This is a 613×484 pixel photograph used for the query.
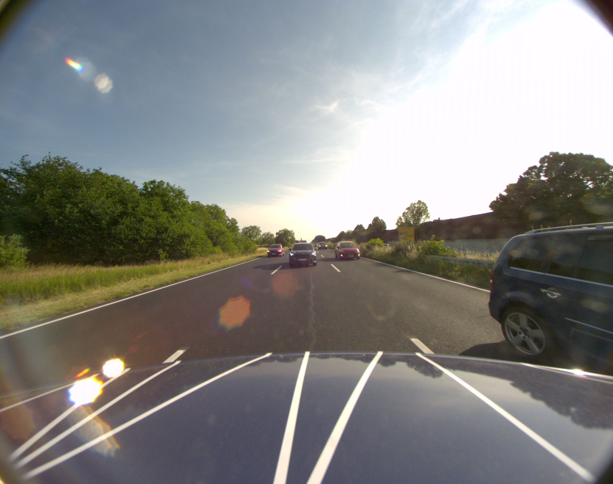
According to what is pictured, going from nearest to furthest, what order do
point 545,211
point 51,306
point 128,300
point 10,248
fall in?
point 128,300 < point 51,306 < point 10,248 < point 545,211

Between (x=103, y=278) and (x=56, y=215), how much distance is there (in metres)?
17.1

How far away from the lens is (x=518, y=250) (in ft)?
9.41

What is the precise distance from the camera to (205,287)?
8.58 m

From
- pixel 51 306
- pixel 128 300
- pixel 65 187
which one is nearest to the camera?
pixel 128 300

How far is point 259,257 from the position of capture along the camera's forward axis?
26157 mm

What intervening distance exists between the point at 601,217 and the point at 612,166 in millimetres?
4493

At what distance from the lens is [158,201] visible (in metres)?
27.1

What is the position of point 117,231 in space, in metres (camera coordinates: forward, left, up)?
(21.72, 19.14, 1.26)

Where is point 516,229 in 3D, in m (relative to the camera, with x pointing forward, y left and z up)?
(26.56, -25.74, 1.85)

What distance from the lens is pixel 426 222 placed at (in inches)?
2017

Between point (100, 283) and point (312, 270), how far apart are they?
1099cm

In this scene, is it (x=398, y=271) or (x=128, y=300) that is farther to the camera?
(x=398, y=271)

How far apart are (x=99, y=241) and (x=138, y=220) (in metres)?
3.93

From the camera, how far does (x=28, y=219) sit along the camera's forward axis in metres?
21.3

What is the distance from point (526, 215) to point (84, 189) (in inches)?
1809

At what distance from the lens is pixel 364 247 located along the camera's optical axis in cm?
2385

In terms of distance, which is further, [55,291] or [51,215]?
[51,215]

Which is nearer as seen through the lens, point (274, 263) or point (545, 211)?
point (274, 263)

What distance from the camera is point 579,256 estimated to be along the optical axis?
2.47 m

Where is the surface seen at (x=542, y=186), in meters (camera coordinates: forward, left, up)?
(20.47, -22.30, 5.51)

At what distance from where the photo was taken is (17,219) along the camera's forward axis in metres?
20.7

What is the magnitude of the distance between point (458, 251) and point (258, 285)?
7.02m
